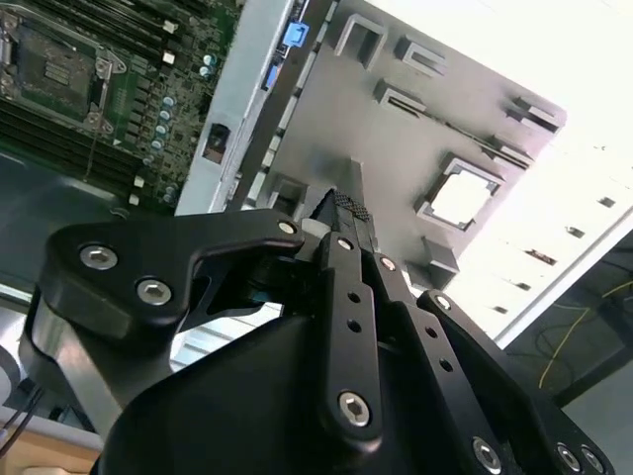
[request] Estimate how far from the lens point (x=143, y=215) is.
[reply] 37.8 cm
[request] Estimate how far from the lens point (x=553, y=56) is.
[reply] 31.6 cm
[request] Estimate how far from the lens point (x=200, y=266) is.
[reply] 9.0 cm
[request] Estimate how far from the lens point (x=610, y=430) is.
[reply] 159.1 cm
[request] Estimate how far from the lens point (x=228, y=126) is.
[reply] 18.5 cm
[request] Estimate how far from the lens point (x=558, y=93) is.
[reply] 33.0 cm
